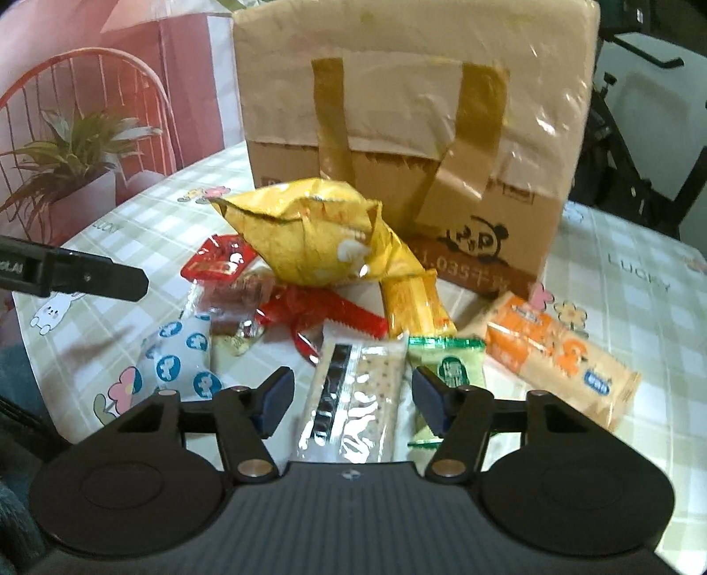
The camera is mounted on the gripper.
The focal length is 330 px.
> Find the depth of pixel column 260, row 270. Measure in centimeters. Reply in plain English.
From where the picture was taken, pixel column 260, row 270 is about 27.7 cm away.
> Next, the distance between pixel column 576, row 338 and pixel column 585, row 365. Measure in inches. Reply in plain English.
A string stretched from pixel column 576, row 338 to pixel column 585, row 365 would measure 0.8 in.
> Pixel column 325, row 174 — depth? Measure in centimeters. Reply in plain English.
From where the picture was taken, pixel column 325, row 174 is about 25.3 cm away.
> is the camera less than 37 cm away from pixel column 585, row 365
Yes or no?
Yes
